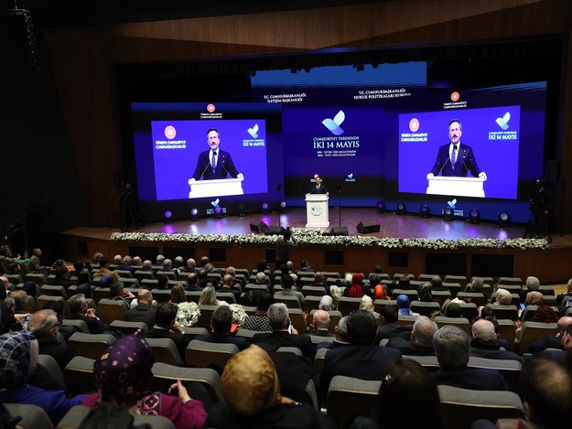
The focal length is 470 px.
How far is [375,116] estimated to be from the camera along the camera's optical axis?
15.6 m

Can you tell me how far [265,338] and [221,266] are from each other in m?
7.79

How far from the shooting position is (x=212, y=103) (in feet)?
49.1

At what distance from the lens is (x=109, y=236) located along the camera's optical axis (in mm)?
12567

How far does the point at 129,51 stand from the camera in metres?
12.7

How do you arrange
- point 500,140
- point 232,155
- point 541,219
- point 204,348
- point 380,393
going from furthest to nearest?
point 232,155 > point 500,140 > point 541,219 > point 204,348 > point 380,393

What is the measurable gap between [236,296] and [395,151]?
9939 millimetres

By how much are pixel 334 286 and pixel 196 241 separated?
18.2 ft

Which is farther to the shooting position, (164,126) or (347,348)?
(164,126)

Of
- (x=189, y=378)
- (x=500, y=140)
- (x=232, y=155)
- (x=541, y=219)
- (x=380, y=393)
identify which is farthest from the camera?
(x=232, y=155)

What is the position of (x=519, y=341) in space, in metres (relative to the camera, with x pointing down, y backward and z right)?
(1.18, -4.34, 2.17)

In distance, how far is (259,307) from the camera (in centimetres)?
509

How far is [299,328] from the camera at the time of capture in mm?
4998

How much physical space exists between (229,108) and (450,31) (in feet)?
23.6

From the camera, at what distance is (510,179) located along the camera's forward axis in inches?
489

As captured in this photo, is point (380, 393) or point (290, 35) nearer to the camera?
point (380, 393)

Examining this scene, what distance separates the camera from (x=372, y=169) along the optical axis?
16.0 m

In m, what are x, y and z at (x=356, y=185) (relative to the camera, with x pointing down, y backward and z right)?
(-1.01, -16.24, 2.44)

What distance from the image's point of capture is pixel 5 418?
169cm

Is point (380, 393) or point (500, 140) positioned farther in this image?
point (500, 140)

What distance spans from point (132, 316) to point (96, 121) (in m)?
10.2

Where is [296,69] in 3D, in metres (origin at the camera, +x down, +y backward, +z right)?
(-4.18, -13.49, 0.29)

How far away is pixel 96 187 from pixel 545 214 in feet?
38.8
